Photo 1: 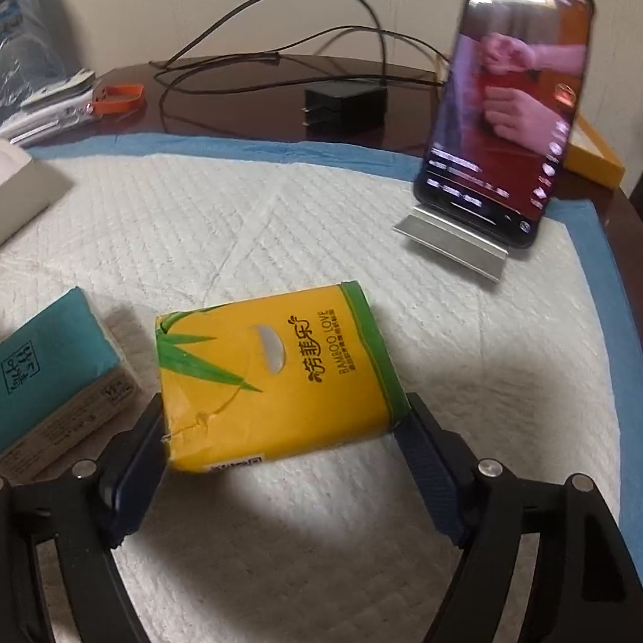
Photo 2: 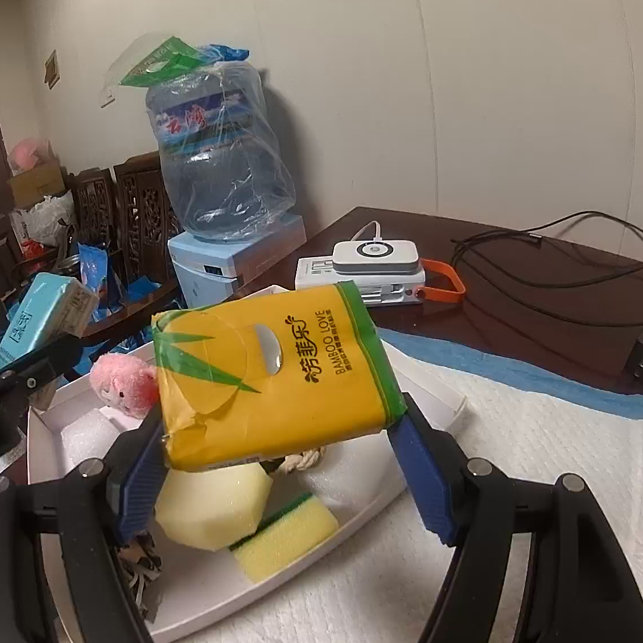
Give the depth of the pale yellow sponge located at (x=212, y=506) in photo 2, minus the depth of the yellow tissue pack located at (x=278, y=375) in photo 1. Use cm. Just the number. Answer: 5
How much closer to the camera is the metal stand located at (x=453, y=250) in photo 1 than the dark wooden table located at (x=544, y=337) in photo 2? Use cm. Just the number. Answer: 14
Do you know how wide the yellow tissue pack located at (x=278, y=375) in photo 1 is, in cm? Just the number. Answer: 7
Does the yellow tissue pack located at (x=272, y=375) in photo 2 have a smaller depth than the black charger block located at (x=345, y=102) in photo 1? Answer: yes
